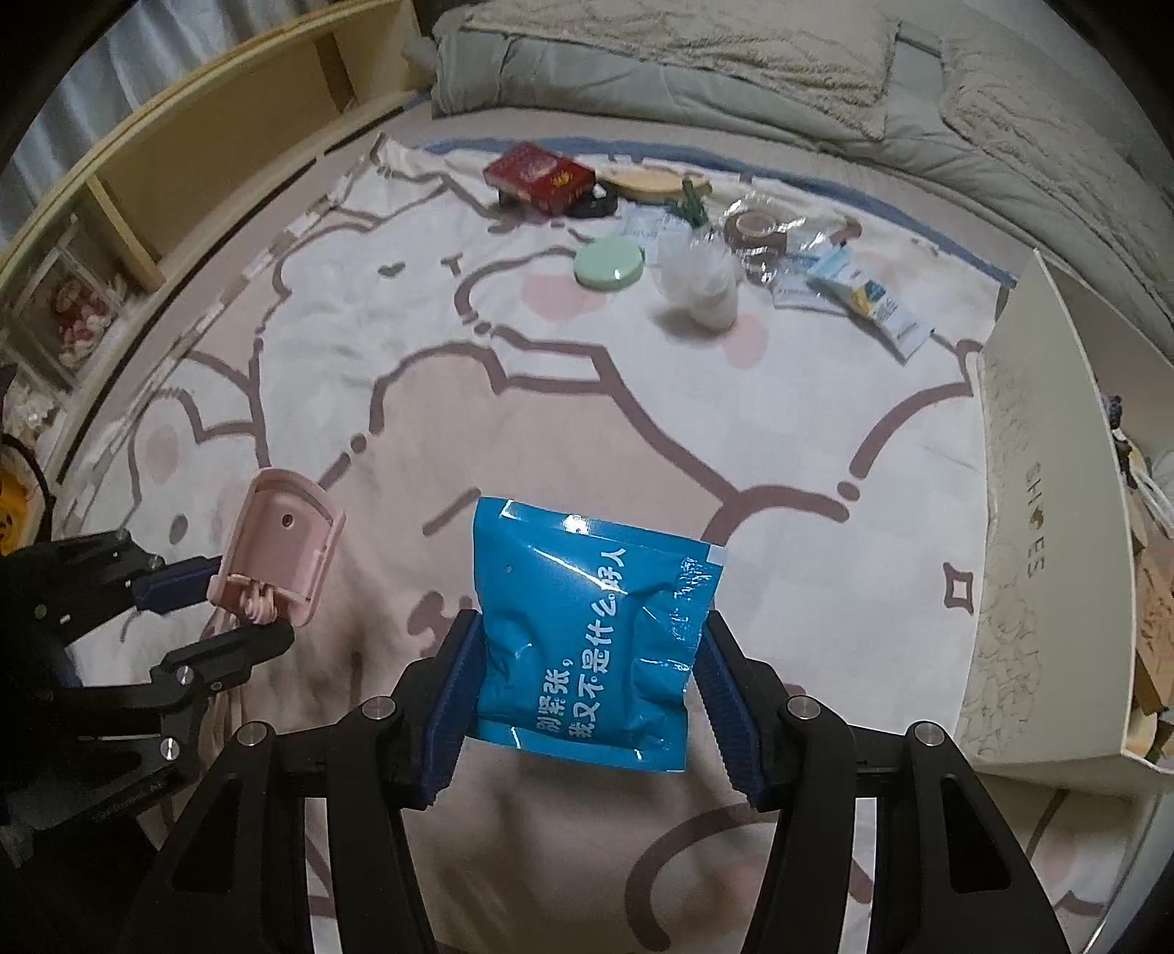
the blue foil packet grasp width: 5.2 centimetres
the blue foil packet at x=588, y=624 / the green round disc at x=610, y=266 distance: 26.6 centimetres
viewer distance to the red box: 30.9 centimetres
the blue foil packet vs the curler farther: the curler
